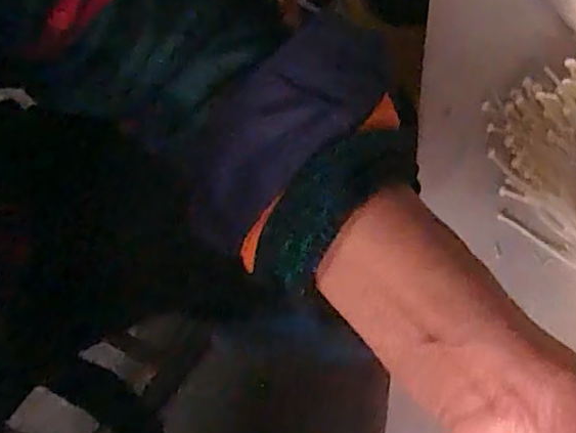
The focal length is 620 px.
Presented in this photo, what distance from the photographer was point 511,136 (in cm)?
38.2

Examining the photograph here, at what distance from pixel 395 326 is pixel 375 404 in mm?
467

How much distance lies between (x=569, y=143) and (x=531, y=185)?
3.7 centimetres

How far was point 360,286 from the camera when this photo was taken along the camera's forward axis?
25.3 centimetres

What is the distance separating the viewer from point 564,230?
0.352m

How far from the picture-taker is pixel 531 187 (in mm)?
367

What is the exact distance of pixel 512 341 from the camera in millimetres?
210

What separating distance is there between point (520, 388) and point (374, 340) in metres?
0.067

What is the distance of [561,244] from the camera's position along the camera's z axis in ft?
1.163

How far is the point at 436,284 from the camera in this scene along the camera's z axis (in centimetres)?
23.3

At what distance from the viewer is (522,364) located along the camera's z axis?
0.205 m

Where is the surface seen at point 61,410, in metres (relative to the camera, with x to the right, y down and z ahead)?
(-0.176, 0.157, 0.581)

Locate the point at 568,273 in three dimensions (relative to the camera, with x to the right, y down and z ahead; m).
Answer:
(0.167, 0.035, 0.347)

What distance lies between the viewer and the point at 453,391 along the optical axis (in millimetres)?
224

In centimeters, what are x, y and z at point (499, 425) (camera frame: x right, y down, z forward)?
(7.4, 7.2, 21.0)
